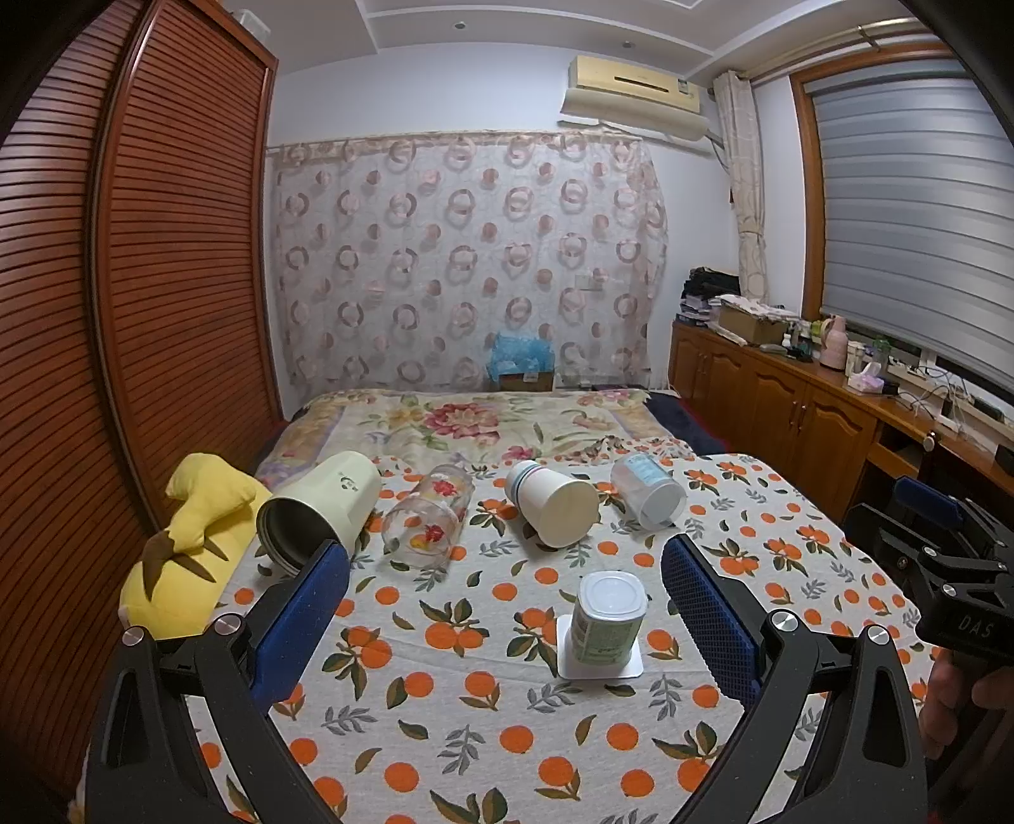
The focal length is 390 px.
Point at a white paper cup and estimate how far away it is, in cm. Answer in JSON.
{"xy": [553, 504], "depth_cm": 34.5}
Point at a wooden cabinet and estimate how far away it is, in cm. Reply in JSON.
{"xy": [793, 412], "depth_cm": 130.9}
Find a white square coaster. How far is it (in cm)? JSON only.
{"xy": [592, 671], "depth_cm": 23.6}
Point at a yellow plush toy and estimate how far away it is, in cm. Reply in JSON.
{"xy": [191, 546], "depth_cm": 40.6}
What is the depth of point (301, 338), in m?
2.051
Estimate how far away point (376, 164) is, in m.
1.720
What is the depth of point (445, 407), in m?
1.447
